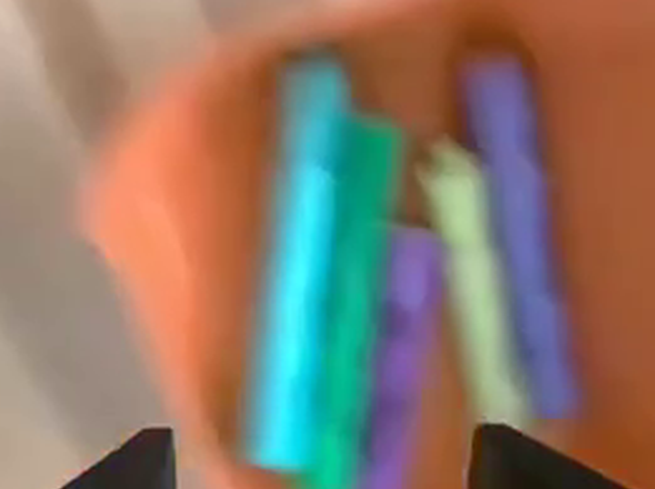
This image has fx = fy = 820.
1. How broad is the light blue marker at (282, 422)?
1.8 centimeters
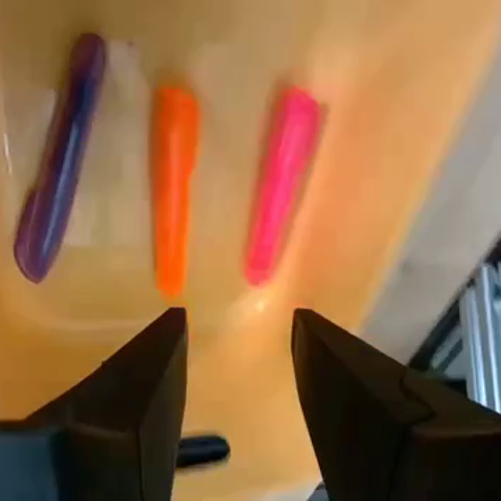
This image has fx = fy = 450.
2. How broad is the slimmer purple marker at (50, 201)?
1.3 centimeters
